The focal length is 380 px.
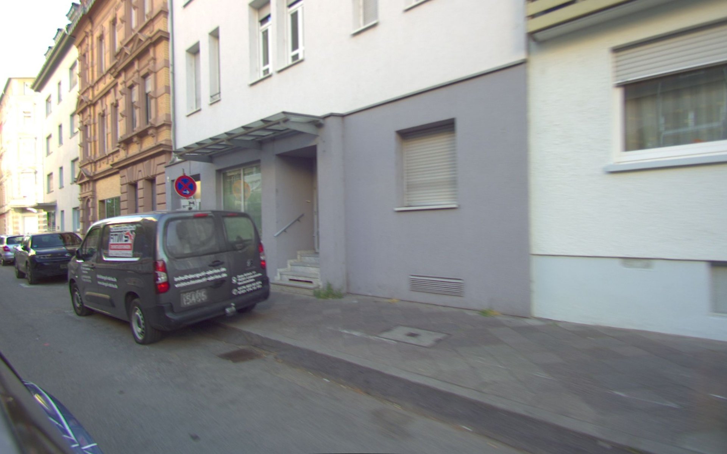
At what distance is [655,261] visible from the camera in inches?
171

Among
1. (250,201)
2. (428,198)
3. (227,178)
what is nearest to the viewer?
(428,198)

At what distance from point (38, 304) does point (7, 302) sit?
1.08 metres

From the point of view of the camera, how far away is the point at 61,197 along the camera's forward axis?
24.8 meters

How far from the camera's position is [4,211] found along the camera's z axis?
44518mm

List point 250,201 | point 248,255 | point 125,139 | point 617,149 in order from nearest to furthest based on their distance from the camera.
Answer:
point 617,149 < point 248,255 < point 250,201 < point 125,139

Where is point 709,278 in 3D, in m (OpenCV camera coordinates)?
(3.78, 0.55, 4.06)

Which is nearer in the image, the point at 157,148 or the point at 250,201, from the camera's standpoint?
the point at 250,201

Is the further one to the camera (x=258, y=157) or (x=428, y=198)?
(x=258, y=157)

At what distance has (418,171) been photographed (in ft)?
21.9

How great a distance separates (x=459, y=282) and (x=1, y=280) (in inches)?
640

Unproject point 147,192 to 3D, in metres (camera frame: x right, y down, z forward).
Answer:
(-7.97, -1.22, 14.28)

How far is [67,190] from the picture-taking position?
2366cm

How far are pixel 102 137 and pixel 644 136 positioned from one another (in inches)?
865

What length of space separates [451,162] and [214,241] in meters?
3.88

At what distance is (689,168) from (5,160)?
2429 inches

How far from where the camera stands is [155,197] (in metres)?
14.3

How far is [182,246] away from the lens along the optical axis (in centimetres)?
494

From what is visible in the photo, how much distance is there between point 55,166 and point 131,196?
1600cm

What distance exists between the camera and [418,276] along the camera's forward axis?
631 centimetres

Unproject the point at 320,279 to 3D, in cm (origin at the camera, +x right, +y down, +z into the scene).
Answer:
(-78, 107, 778)

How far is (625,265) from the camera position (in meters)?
4.57

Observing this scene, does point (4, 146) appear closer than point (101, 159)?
No
